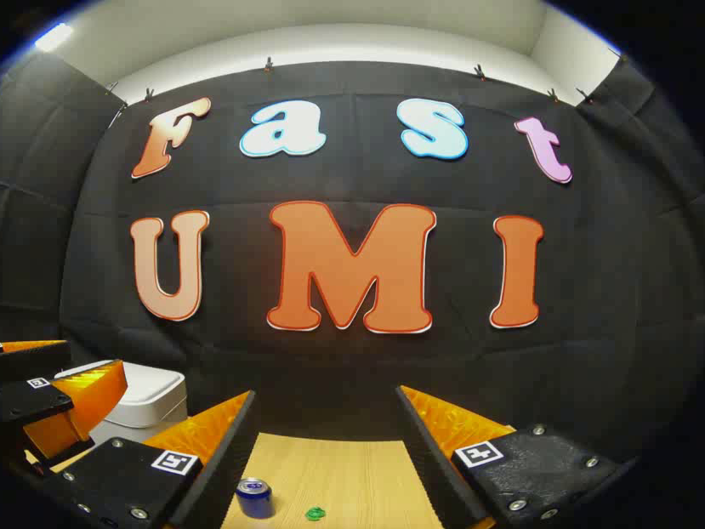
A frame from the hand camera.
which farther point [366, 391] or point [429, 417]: Point [366, 391]
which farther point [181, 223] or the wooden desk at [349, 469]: Point [181, 223]
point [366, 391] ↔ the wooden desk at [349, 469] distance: 26.2 centimetres
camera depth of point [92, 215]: 64.5 centimetres
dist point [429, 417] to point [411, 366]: 61.3 centimetres
